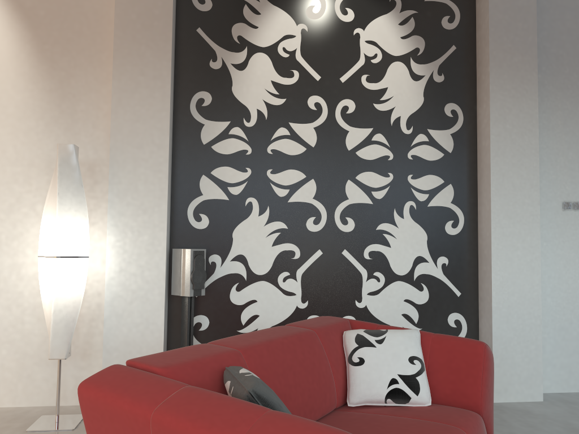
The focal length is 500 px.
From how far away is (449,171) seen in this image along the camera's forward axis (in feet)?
13.1

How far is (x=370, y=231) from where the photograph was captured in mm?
3880

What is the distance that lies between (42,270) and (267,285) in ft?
5.01

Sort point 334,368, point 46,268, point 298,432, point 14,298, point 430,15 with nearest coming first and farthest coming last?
point 298,432
point 334,368
point 46,268
point 14,298
point 430,15

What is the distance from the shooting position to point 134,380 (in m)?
1.57

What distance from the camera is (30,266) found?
3547 mm

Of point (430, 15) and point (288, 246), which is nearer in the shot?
point (288, 246)

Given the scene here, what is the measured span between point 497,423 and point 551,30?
315 cm

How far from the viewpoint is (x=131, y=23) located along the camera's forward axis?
3.54 metres

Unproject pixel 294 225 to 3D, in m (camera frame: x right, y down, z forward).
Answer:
(0.04, 0.07, 3.80)

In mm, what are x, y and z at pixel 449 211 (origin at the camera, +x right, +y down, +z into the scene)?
(1269, -43, 3970)

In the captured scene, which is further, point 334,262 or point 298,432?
point 334,262

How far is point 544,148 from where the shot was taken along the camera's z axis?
4108mm

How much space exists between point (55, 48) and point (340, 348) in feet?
9.65

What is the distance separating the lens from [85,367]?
11.7 ft

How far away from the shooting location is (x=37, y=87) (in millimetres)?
3620

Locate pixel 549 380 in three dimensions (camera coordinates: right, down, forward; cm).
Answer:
(207, 130, 400)

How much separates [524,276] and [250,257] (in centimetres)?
208

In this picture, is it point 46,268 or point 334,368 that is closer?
point 334,368

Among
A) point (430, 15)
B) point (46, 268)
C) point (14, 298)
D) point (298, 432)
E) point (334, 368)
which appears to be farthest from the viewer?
point (430, 15)

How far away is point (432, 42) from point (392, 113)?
681 millimetres

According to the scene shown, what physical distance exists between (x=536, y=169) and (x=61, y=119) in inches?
141

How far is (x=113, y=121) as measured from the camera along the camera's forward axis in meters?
3.48
